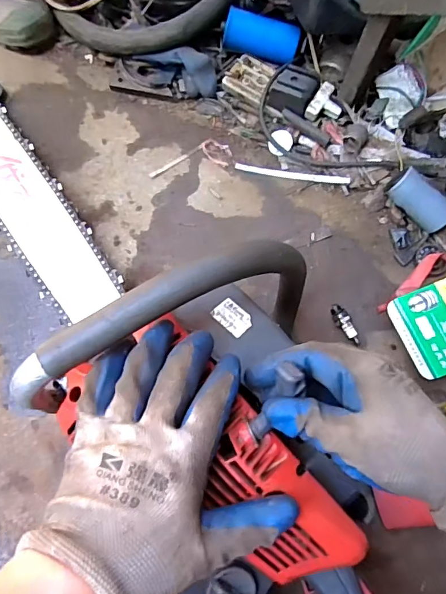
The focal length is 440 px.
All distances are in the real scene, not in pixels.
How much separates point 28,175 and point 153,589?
455 mm

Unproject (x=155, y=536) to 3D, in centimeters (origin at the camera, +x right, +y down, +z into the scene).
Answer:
(-3.5, 12.4, 22.9)

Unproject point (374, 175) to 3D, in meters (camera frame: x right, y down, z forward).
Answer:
(0.187, -0.150, 0.545)

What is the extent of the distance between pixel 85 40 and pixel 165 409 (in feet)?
1.71

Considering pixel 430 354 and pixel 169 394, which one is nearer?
pixel 169 394

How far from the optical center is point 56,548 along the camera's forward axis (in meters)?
0.22

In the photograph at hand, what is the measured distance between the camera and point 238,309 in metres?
0.38

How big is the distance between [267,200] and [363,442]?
1.173 ft

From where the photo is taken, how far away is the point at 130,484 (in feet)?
0.79

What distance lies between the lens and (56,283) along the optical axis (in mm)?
484

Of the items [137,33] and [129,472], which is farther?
[137,33]

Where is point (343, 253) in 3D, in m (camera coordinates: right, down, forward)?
(0.147, -0.053, 0.541)

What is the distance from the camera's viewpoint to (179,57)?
0.55 metres

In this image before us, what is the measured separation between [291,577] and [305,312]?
0.28 meters

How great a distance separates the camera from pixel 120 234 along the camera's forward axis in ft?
1.75

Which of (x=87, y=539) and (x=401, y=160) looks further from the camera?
(x=401, y=160)

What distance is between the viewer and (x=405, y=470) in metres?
0.26

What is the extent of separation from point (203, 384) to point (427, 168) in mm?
425

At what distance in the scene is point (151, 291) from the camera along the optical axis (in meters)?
0.28

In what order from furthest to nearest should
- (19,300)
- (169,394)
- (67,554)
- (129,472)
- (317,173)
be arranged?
(317,173) > (19,300) > (169,394) > (129,472) > (67,554)

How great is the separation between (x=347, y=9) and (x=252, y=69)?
0.14 m

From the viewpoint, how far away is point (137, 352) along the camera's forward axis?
283 mm

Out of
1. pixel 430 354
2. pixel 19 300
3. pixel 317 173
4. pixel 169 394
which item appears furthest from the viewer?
pixel 317 173
